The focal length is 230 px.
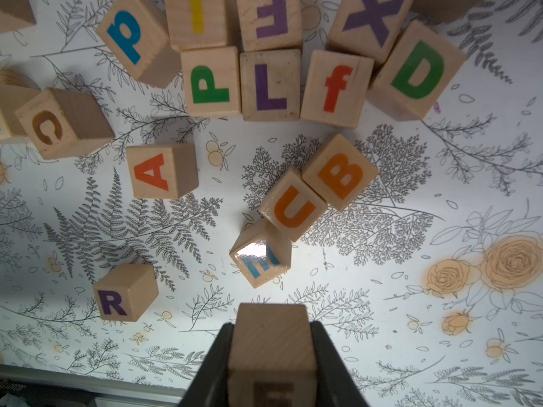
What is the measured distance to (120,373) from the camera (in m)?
0.229

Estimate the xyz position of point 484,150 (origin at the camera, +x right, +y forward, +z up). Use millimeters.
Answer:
(129, 139, 30)

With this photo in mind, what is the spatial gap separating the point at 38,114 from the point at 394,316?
0.269 metres

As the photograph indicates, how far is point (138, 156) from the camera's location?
0.434 ft

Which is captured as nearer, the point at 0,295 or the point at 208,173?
the point at 208,173

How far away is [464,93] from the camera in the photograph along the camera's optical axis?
13.2 centimetres

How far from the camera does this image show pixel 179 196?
13.8 cm

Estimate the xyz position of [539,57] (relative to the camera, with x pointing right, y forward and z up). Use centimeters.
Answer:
(14.4, 12.4, 7.4)

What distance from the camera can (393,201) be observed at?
153 mm

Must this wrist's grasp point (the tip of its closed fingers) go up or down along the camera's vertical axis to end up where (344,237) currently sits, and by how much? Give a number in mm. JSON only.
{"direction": "up", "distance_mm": 28}

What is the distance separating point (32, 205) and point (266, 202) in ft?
0.654

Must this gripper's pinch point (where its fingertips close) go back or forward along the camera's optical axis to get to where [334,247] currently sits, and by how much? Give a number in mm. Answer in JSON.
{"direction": "forward", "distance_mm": 72}

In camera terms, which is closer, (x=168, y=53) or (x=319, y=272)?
(x=168, y=53)

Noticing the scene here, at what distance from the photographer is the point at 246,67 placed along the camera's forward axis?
0.372 feet

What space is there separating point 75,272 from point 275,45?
234 mm

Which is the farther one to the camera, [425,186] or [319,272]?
[319,272]

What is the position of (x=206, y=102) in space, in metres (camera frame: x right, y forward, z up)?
(-0.034, 0.120, 0.050)

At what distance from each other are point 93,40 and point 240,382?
0.645 ft

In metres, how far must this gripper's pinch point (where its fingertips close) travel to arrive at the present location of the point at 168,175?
0.098

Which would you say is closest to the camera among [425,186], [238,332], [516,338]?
[238,332]

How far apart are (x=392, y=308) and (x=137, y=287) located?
193mm

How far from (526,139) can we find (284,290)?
0.582ft

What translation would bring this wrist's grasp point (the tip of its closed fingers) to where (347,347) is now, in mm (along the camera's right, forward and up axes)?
(64, 95, -61)

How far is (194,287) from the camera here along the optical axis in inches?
7.47

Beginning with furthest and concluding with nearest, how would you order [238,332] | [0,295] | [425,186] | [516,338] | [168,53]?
[0,295]
[516,338]
[425,186]
[168,53]
[238,332]

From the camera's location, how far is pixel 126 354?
0.724ft

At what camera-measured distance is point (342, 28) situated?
0.344ft
